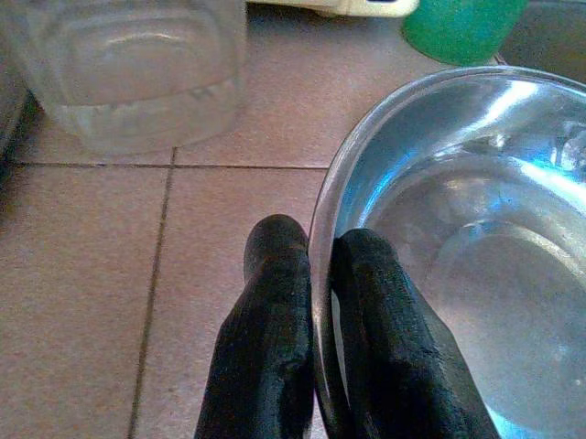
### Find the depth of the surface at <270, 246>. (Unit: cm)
approximately 8.5 centimeters

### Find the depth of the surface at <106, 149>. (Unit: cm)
approximately 15.7 centimeters

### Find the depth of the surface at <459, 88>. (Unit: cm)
approximately 12.4 centimeters

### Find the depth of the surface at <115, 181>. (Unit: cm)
approximately 15.4 centimeters

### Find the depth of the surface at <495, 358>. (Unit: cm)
approximately 11.7 centimeters

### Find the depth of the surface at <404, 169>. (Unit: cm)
approximately 13.7 centimeters

